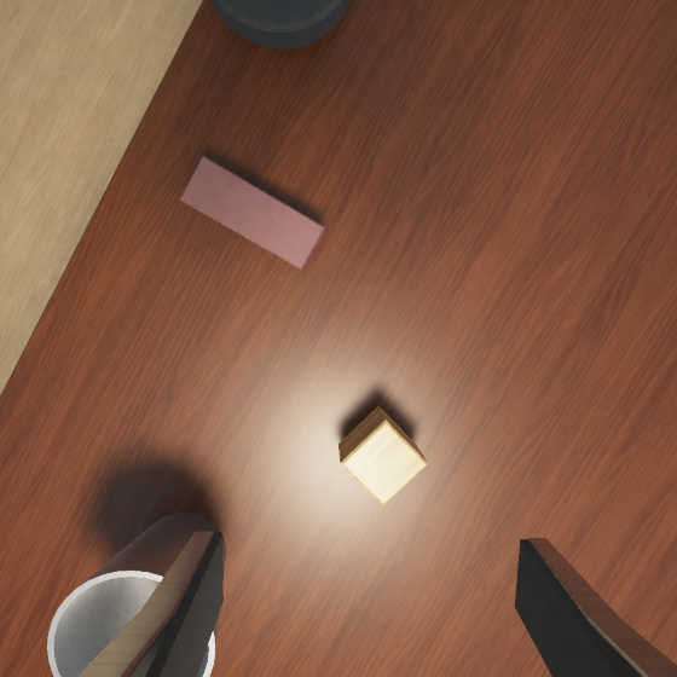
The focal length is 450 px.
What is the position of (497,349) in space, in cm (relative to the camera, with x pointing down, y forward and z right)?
(0.7, 29.0, 10.2)

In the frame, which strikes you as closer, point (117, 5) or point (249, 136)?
point (249, 136)

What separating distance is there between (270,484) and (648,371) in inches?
10.17

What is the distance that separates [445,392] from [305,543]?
13.6cm

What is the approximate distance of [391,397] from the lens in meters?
0.291

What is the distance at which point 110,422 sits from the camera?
286mm

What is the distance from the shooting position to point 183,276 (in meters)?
0.279

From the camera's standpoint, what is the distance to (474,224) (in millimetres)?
282

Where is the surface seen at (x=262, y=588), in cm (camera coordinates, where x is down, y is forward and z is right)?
(16.6, 30.0, -5.0)

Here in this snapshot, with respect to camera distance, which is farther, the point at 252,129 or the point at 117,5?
the point at 117,5

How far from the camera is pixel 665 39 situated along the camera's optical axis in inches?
10.84

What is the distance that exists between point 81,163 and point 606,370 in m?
1.104

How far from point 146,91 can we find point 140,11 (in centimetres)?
16.5

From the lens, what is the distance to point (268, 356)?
0.936ft

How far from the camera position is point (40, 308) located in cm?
102.6

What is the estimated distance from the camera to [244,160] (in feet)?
0.898
